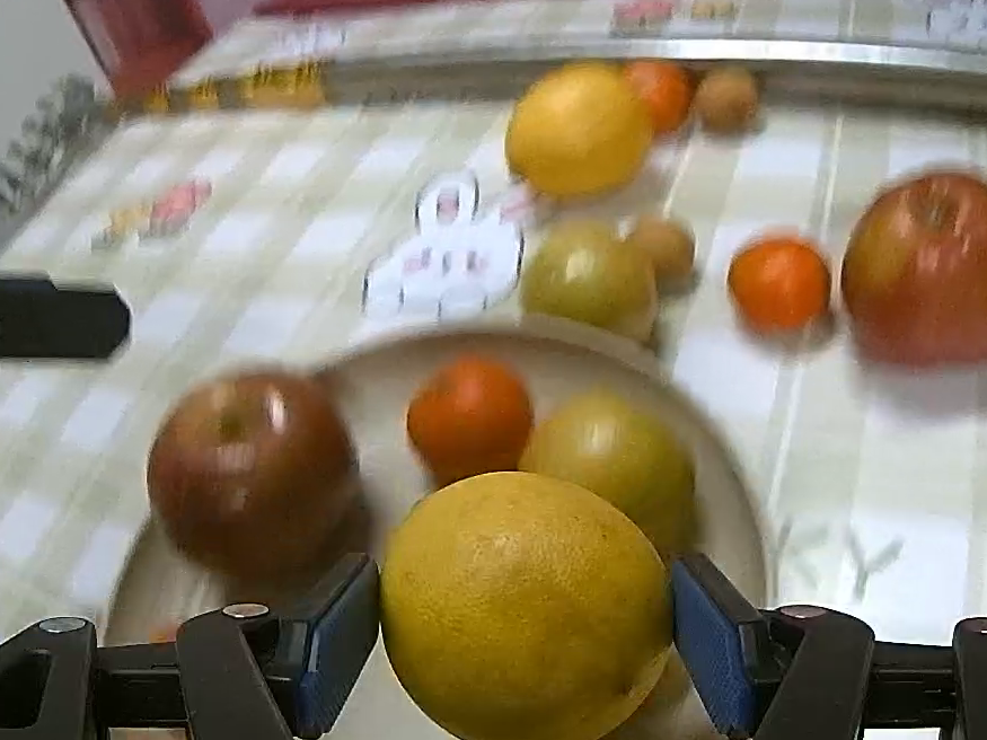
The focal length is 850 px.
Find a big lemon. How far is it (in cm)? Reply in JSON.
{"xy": [522, 598], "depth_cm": 11.9}
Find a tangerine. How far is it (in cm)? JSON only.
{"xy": [473, 408], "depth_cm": 25.0}
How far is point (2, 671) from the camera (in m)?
0.074
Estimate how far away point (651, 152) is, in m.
0.375
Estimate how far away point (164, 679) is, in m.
0.087
